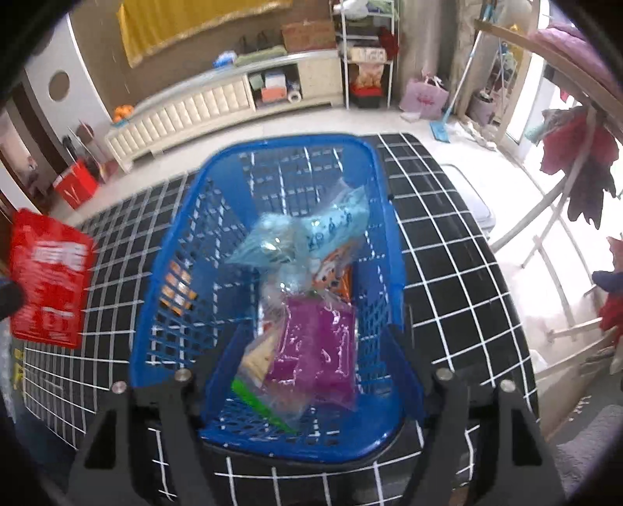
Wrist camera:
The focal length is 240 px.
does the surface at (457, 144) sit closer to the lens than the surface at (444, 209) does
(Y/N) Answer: N
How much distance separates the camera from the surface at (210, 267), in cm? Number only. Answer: 23.0
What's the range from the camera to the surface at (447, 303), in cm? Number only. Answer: 24.8
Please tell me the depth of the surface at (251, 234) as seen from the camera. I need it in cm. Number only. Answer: 26.1
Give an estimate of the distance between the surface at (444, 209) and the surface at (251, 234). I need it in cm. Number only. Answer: 27.8
